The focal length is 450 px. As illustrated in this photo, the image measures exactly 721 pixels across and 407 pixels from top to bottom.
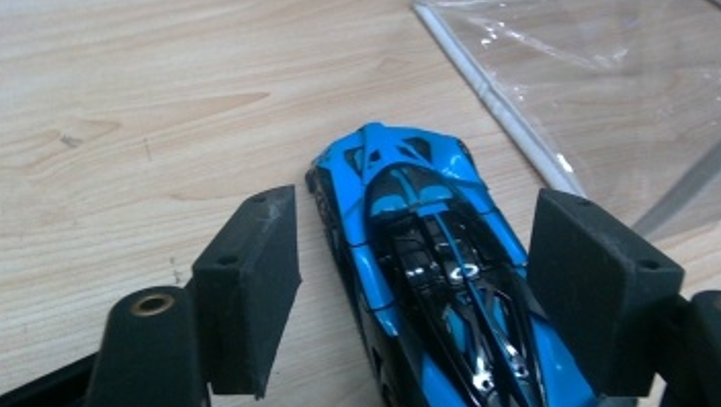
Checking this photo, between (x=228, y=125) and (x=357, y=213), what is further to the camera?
(x=228, y=125)

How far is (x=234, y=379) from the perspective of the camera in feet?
0.248

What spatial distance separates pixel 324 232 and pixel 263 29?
0.482ft

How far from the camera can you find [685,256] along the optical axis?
0.197 meters

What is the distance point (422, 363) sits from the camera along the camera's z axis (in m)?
0.133

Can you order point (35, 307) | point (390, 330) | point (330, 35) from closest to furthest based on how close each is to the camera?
1. point (390, 330)
2. point (35, 307)
3. point (330, 35)

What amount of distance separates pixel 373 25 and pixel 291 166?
0.406 ft

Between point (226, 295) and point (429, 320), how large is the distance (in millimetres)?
81

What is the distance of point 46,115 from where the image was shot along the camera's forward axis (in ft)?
0.704

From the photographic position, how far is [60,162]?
0.200 meters

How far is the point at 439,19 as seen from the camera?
0.283 m

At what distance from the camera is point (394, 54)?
0.264 meters

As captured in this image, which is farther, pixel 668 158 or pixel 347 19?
pixel 347 19

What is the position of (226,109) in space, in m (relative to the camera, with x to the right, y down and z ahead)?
(-0.067, -0.047, 0.227)

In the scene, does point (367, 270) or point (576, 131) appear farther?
point (576, 131)

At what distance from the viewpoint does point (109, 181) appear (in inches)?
7.72

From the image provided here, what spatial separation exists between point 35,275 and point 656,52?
1.198ft

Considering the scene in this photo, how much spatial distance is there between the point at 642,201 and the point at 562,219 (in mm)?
158

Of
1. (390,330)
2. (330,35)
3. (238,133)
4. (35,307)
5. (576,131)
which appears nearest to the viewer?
(390,330)

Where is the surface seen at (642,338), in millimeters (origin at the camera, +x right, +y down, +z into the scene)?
(47, 23, 72)

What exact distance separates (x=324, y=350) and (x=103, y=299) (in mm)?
84

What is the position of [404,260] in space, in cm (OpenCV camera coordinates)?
(1.5, 1.9, 14.7)

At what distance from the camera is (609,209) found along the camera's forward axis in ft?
0.687
